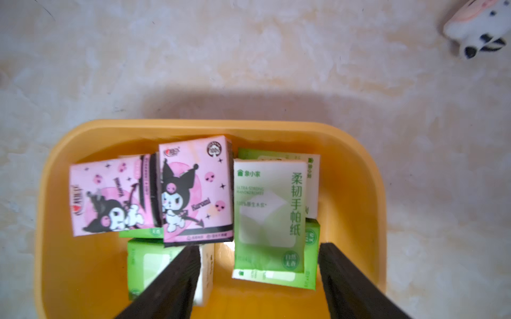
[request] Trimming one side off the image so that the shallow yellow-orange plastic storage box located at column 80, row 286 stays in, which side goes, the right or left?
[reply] Right.
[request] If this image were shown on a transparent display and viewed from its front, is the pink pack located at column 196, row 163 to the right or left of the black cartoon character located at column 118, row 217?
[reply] Right.
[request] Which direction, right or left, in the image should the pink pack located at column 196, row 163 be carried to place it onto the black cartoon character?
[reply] Left.
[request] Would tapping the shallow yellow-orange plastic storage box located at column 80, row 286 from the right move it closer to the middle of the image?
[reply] No.
